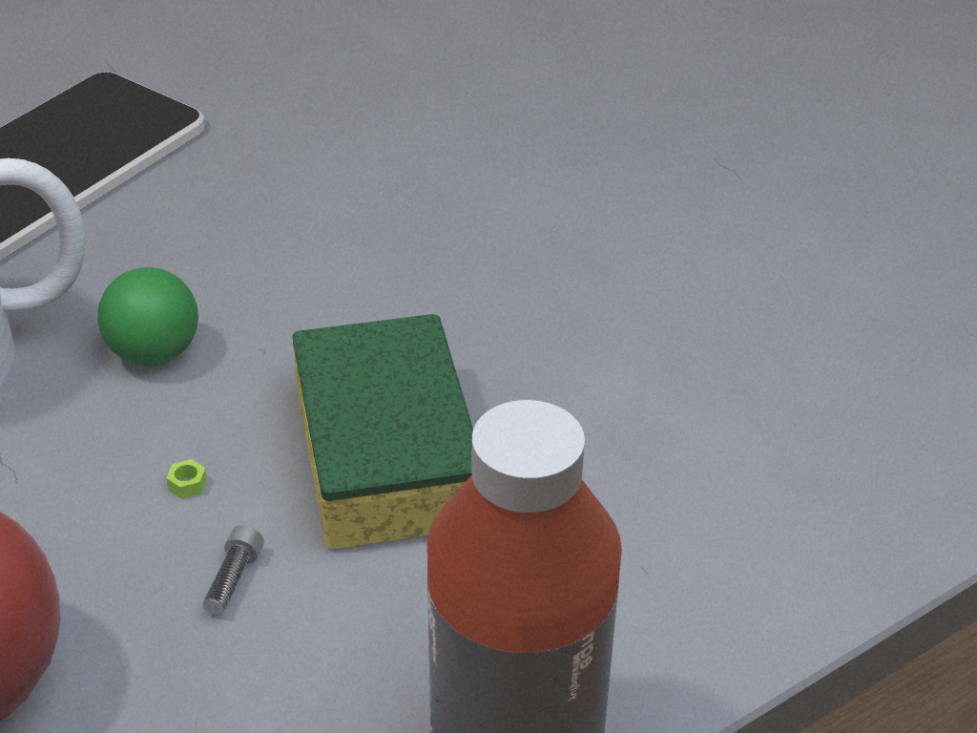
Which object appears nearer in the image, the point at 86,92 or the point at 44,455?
the point at 44,455

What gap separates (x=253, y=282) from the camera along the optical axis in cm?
69.8

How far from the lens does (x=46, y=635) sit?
1.645ft

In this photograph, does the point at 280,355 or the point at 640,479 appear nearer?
the point at 640,479

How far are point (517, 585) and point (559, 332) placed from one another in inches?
10.02

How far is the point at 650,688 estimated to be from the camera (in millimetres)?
536

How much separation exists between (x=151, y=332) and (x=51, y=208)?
0.06m

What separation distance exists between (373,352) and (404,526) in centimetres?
7.4

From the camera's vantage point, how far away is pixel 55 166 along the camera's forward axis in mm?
749

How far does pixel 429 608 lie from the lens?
1.520ft

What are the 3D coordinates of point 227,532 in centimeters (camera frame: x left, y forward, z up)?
(9.5, 58.7, -6.1)

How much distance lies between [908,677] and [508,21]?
81.3cm

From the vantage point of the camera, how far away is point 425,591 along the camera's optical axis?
1.860 ft

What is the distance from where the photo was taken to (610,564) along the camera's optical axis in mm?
445

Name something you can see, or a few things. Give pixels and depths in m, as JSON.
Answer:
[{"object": "ball", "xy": [147, 316], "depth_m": 0.629}, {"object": "sponge", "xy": [382, 427], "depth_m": 0.584}]

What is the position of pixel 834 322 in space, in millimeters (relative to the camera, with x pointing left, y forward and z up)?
(-147, 682, 19)

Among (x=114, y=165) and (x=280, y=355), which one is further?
(x=114, y=165)

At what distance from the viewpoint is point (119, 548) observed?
58.1 centimetres
